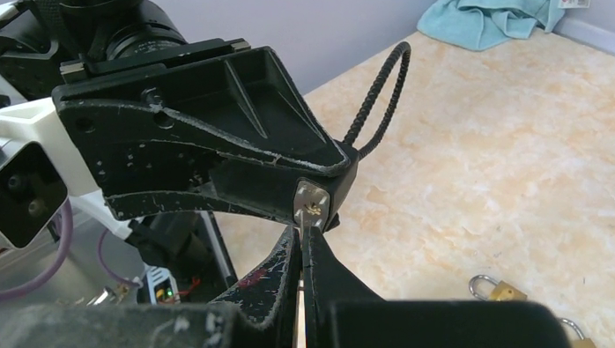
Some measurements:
### Find the distance between the point at 290,286 and the camera.
Approx. 8.9 centimetres

### Camera distance of the point at 500,101?
Approx. 62.8 centimetres

### The point at 588,244 is it farther from camera than the point at 20,259? Reply YES or NO.
NO

### Let me know the depth of the point at 611,174.
Approx. 48.4 centimetres

